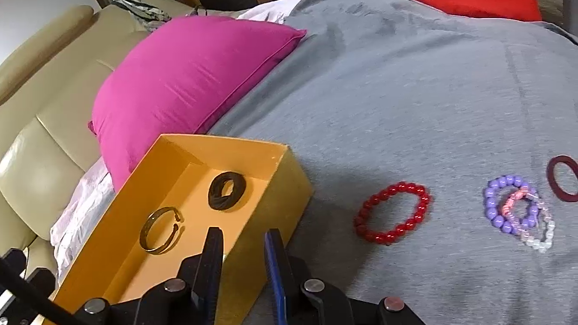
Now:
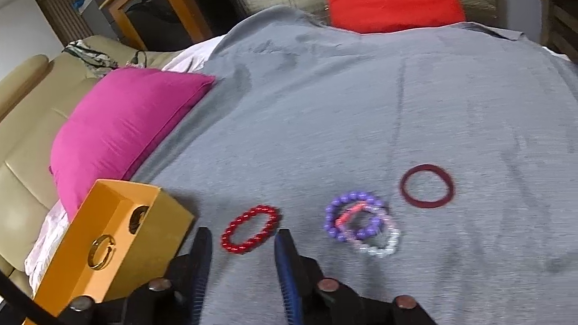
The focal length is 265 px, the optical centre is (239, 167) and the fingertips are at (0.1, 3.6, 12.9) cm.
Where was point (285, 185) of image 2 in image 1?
[428, 159]
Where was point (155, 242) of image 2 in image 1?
[271, 222]
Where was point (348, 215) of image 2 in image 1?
[513, 201]
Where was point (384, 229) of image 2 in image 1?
[540, 220]
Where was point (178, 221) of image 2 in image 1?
[298, 195]
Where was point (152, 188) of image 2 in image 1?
[272, 145]
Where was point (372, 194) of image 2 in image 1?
[525, 180]
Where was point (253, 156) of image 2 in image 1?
[378, 121]
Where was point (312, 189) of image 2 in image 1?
[462, 168]
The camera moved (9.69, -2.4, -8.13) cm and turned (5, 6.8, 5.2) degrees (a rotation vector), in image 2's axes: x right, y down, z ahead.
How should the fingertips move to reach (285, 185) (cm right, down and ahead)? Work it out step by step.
Match in image 1: (428, 159)
Lens distortion: too large to triangulate
Depth by eye ≈ 29.8 cm
Right of the camera = (x - centre x) × depth / focal length = (285 - 239) × 29.8 / 265 = 5.2 cm
Down from the camera = (y - centre y) × depth / focal length = (185 - 167) × 29.8 / 265 = 2.0 cm
Offset = (right, down, depth) - fingertips = (5.2, 2.0, 29.8) - (0.1, 3.6, 12.9) = (5.1, -1.6, 16.9) cm
Between the fingers? no
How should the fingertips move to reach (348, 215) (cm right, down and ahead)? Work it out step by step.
Match in image 1: (513, 201)
Lens distortion: too large to triangulate
Depth by eye ≈ 22.0 cm
Right of the camera ≈ 9.7 cm
Down from the camera ≈ 4.3 cm
Offset = (right, down, depth) - fingertips = (9.7, 4.3, 22.0) - (0.1, 3.6, 12.9) = (9.6, 0.7, 9.1) cm
Between the fingers? no
